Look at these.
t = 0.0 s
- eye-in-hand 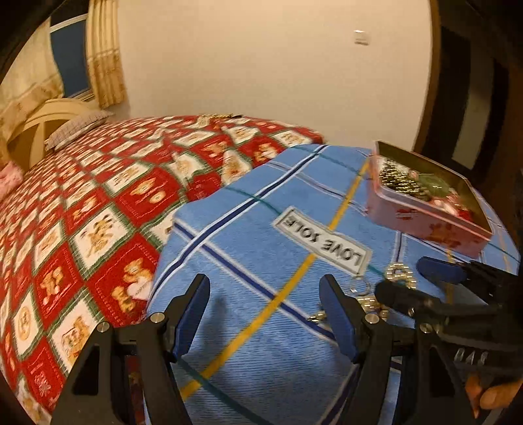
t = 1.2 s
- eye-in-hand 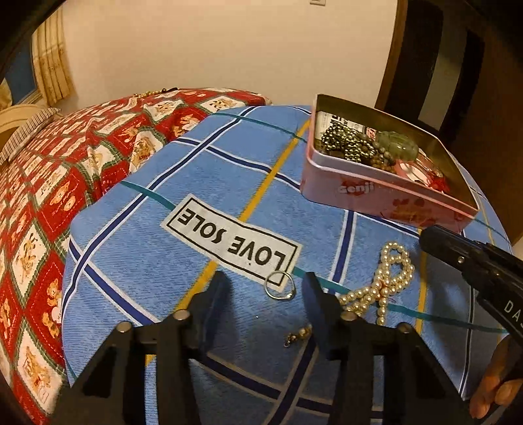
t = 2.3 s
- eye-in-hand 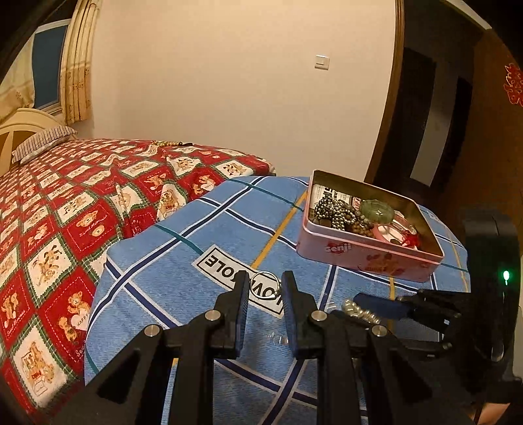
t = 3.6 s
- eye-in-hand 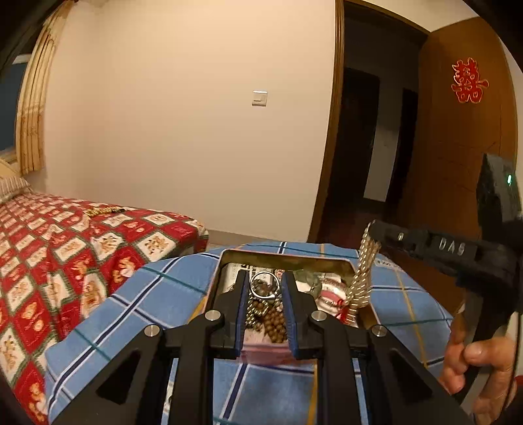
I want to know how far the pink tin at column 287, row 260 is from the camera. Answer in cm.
30 cm

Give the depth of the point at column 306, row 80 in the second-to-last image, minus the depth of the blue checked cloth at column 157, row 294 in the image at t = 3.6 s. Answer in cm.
77 cm

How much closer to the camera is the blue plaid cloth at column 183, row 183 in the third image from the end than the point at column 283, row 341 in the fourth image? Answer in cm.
5 cm

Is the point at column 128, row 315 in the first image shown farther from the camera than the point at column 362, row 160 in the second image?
Nope

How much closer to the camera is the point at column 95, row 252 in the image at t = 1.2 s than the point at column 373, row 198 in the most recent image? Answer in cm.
276 cm

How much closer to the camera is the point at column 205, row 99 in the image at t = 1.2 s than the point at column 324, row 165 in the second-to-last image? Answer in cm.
98 cm

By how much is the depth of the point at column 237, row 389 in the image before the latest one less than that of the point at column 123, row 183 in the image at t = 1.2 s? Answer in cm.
4 cm

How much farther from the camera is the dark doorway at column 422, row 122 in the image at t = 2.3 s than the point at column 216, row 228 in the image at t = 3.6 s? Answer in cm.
39 cm

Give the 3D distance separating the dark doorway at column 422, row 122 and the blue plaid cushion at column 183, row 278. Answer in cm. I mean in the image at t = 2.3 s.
324 cm

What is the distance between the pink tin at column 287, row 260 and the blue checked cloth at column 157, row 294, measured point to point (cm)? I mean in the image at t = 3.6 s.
20 cm

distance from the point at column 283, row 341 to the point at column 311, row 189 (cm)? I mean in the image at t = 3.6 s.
119 cm

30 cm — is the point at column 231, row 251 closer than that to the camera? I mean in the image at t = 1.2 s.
Yep

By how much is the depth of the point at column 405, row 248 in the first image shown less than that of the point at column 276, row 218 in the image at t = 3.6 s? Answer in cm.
123 cm

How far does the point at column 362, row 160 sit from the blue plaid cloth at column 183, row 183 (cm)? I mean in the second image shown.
17 cm

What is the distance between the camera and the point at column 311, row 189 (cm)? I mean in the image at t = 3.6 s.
130 cm

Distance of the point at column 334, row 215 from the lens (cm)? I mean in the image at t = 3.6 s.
241 cm

